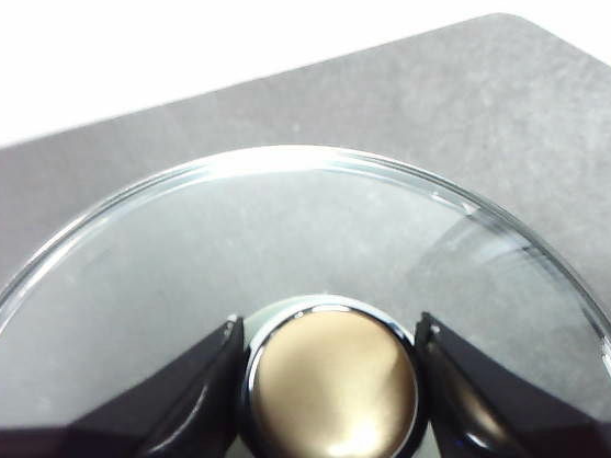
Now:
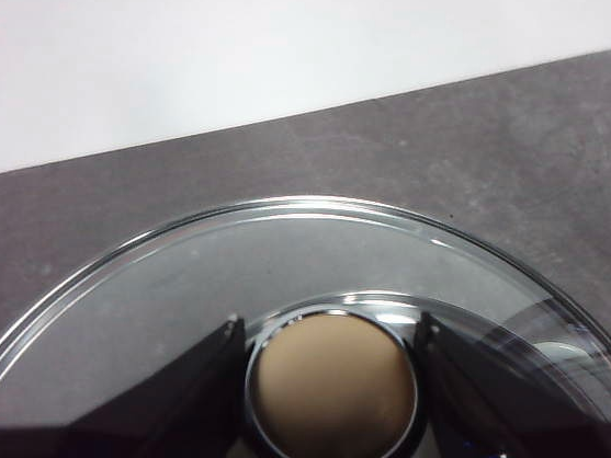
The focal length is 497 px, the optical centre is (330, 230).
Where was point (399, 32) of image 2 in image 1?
[281, 4]
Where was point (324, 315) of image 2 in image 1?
moved
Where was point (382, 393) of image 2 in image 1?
moved
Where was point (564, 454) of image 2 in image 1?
on the gripper
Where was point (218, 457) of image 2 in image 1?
on the gripper
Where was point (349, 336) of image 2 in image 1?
moved
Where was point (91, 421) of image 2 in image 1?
on the gripper
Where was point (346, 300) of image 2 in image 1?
hidden
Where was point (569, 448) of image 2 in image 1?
on the gripper
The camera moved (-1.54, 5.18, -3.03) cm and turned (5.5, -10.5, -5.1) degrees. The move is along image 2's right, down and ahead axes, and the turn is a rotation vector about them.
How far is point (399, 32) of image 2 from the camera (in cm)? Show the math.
In image 1: (281, 4)
Lens distortion: small
With the camera's turn undone = (281, 4) rotated by (-5.5, 10.5, 5.1) degrees = (390, 60)
Parallax in y = 60 − 32 = 28 px
Pixels from centre = 60 − 230 = -170 px
Depth = (focal length × move down − pixels from centre × move ahead) / parallax = (497 × 5.18 − (-170) × (-3.03)) / 28 = (2574.46 − 515.1) / 28 = 2059.36 / 28 = 73.5 cm
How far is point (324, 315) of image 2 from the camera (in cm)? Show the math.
In image 1: it moved, so can't triangulate
Depth by eye ≈ 11.6 cm
